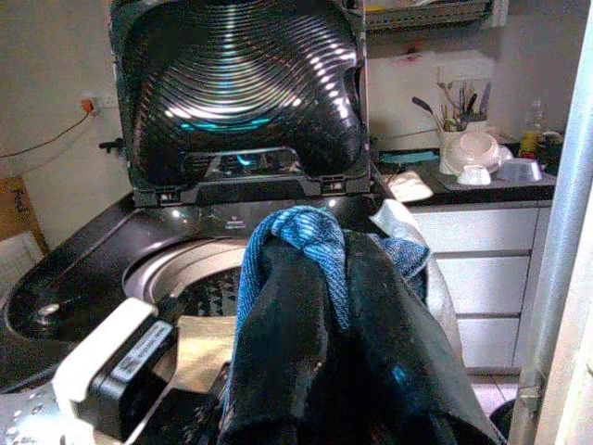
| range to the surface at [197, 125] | 68.3 cm |
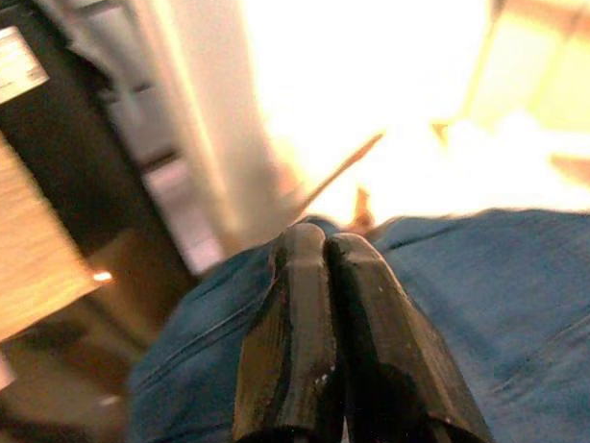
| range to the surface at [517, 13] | 27.6 cm |
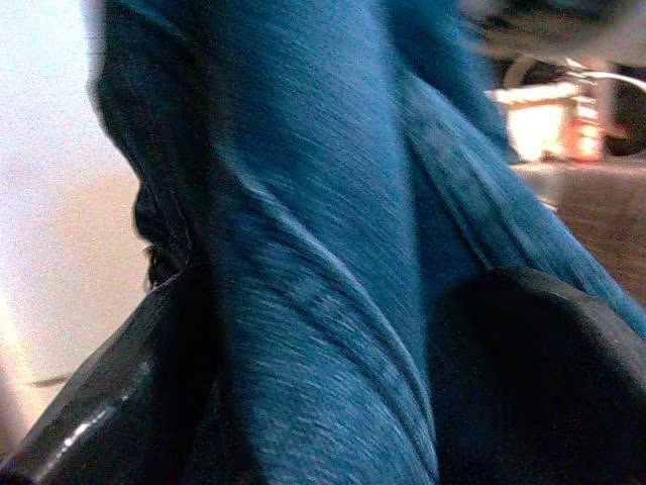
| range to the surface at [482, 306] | 8.6 cm |
